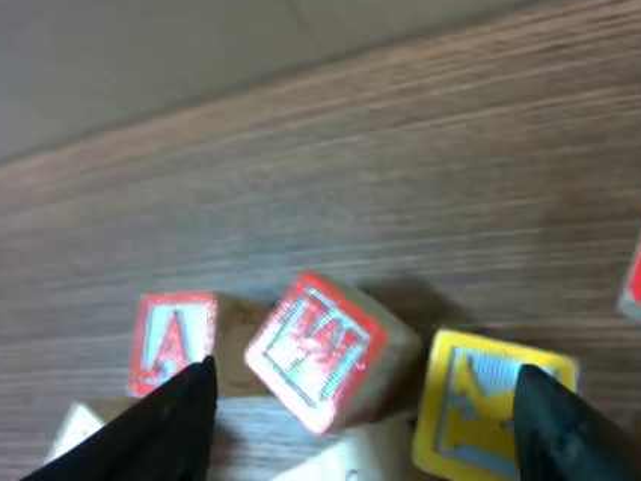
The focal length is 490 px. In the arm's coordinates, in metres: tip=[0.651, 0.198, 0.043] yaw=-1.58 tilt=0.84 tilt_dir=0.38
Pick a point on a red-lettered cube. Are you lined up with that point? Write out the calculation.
Red-lettered cube: pixel (317, 349)
Going straight down, the gripper lands at: (434, 384)
Error right in the image ≈ -0.023 m
Error up in the image ≈ 0.009 m
Image right, in the arm's axes = (cos(yaw), sin(yaw)) = (cos(-1.58), sin(-1.58)) = (-0.009, -1.000)
Image up, in the arm's axes = (-sin(yaw), cos(yaw)) = (1.000, -0.009)
Move = error right × image right + error up × image up = -0.023 × (-0.009, -1.000) + 0.009 × (1.000, -0.009) = (0.009, 0.023) m
New position = tip + move = (0.651, 0.198) + (0.009, 0.023) = (0.660, 0.221) m
Length of the move = √(0.009² + 0.023²) = 0.025 m
Lined up (within 0.02 m)? 0.025 ≥ 0.02, so no
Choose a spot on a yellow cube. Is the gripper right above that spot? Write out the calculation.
Yellow cube: pixel (483, 400)
Going straight down, the gripper lands at: (434, 384)
Error right in the image ≈ 0.019 m
Error up in the image ≈ -0.003 m
Image right, in the arm's axes = (cos(yaw), sin(yaw)) = (cos(-1.58), sin(-1.58)) = (-0.009, -1.000)
Image up, in the arm's axes = (-sin(yaw), cos(yaw)) = (1.000, -0.009)
Move = error right × image right + error up × image up = 0.019 × (-0.009, -1.000) + (-0.003) × (1.000, -0.009) = (-0.003, -0.019) m
New position = tip + move = (0.651, 0.198) + (-0.003, -0.019) = (0.648, 0.179) m
Length of the move = √((-0.003)² + (-0.019)²) = 0.019 m
Lined up (within 0.02 m)? 0.019 < 0.02, so yes
